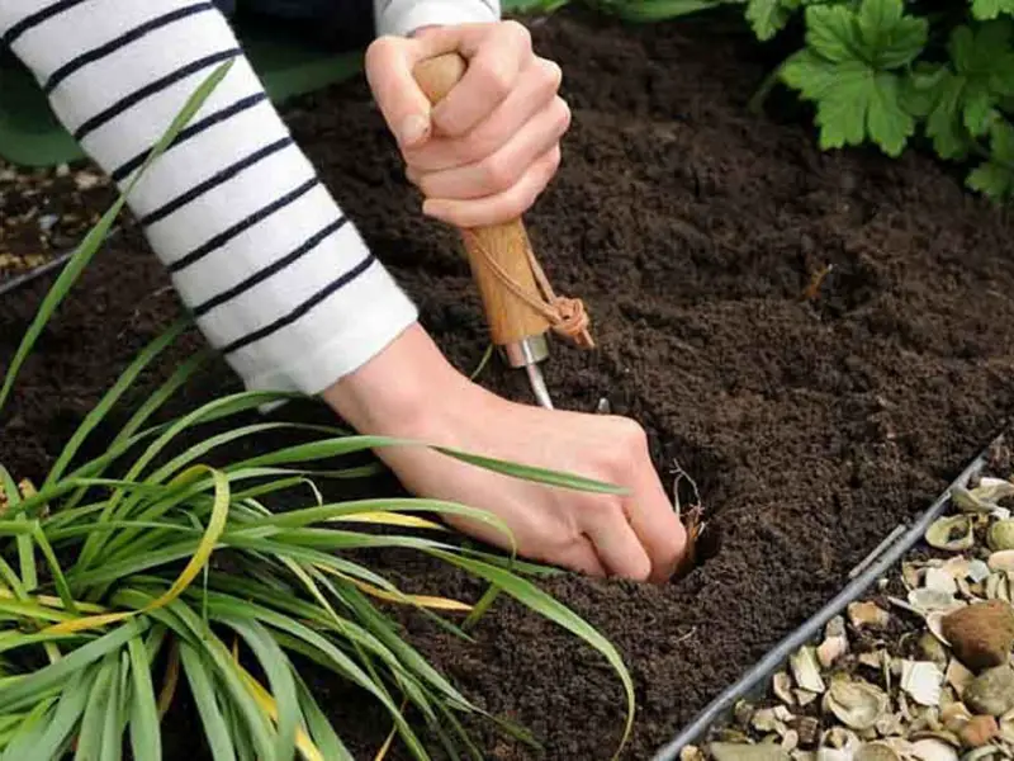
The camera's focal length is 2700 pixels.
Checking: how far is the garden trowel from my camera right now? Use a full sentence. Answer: The camera sees the garden trowel at a depth of 1.44 metres.
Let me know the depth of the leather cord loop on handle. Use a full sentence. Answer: The photo places the leather cord loop on handle at a depth of 1.47 metres.
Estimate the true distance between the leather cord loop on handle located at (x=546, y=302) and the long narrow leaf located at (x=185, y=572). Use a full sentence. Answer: distance from the leather cord loop on handle located at (x=546, y=302) to the long narrow leaf located at (x=185, y=572) is roughly 0.29 metres
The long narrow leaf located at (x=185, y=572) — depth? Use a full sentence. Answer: In camera coordinates, the long narrow leaf located at (x=185, y=572) has a depth of 1.29 metres.
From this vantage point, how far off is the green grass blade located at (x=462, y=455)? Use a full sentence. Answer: Looking through the camera, the green grass blade located at (x=462, y=455) is about 1.33 metres away.
